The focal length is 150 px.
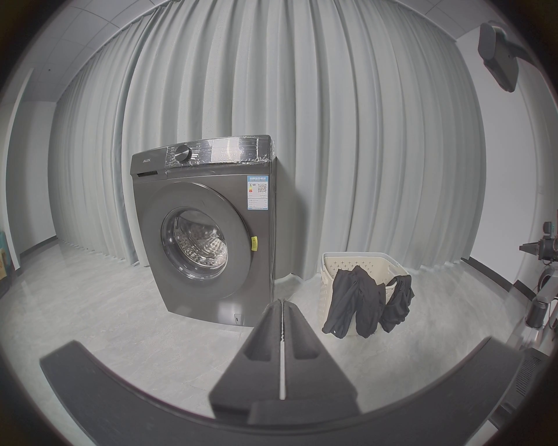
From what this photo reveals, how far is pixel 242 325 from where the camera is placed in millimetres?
652

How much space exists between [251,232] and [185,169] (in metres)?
0.318

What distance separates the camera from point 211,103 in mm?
786

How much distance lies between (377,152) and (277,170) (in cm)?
63.9

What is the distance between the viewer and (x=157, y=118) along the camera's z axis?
2.453 ft

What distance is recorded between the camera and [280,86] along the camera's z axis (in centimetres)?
69.4

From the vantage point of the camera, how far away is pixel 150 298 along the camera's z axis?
0.757 m

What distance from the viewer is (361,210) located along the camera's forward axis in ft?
3.072

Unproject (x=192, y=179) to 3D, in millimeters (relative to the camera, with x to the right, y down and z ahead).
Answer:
(-295, -151, 465)

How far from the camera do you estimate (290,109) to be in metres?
0.773

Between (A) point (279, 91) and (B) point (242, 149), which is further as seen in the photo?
(A) point (279, 91)

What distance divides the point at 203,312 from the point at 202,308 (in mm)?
32

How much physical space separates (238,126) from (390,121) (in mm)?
1031

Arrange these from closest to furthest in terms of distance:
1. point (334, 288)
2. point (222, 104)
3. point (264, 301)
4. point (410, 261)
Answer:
point (334, 288)
point (264, 301)
point (222, 104)
point (410, 261)

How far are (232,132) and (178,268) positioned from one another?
88.3 centimetres

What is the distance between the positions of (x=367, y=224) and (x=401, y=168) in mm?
464

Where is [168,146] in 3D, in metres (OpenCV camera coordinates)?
(-0.399, -0.281, 0.440)

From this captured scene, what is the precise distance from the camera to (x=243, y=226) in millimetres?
468

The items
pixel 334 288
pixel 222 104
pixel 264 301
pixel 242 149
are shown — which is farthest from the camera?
pixel 222 104

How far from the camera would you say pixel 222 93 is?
29.72 inches

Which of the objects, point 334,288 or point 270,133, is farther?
point 270,133

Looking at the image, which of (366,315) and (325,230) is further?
(325,230)

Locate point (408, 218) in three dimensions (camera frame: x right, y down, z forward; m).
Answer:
(0.980, -0.035, 0.916)
